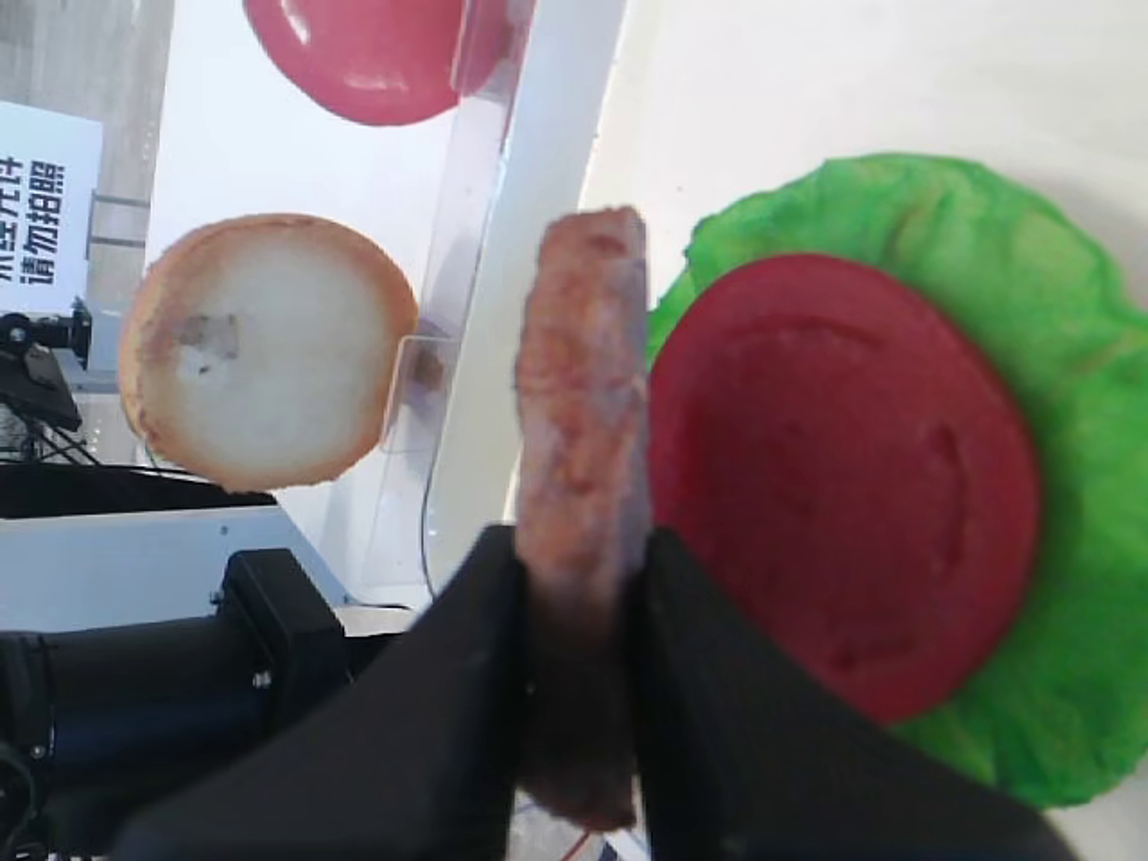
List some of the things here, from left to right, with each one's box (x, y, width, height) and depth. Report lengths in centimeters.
bread bun: [118, 215, 300, 276], 28.0 cm
red round slice: [244, 0, 265, 126], 25.2 cm
clear plastic holder: [343, 0, 190, 610], 30.3 cm
green lettuce leaf: [649, 154, 499, 651], 12.7 cm
red round slice: [651, 255, 388, 468], 14.6 cm

